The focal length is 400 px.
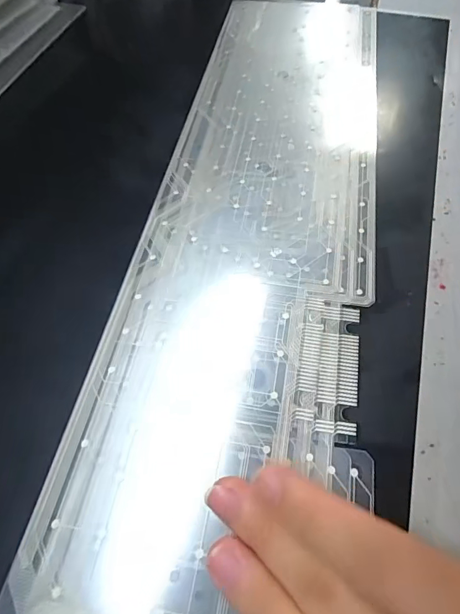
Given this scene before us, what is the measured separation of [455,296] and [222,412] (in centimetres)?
12.4

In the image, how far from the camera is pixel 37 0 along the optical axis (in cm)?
31.7

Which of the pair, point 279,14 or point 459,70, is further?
point 279,14

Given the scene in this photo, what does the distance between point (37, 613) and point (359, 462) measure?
125mm

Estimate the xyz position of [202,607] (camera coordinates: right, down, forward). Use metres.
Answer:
(-0.008, 0.102, 0.157)

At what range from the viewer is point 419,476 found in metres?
0.163

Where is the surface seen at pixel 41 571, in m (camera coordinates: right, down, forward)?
(-0.067, 0.093, 0.168)

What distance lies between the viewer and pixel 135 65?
1.318 feet

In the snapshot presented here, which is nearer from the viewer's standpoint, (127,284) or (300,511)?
(300,511)

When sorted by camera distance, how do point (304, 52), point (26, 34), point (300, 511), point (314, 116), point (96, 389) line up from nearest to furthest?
point (300, 511) → point (96, 389) → point (314, 116) → point (304, 52) → point (26, 34)

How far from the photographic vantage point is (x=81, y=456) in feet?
0.597

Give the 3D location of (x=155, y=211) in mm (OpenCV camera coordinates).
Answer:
(-42, -56, 230)

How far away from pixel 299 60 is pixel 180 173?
0.138 meters

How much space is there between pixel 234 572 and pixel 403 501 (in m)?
0.066

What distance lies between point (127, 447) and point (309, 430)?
0.249 ft

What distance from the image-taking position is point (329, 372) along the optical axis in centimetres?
18.3

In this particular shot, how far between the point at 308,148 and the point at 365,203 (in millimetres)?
54

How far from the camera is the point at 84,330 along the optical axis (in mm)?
382

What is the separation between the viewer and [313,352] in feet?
0.612

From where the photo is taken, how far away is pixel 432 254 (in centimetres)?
19.9

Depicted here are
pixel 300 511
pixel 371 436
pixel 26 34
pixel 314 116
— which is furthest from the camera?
pixel 26 34

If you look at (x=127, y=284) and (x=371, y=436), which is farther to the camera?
(x=127, y=284)

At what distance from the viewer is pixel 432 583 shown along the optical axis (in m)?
0.128
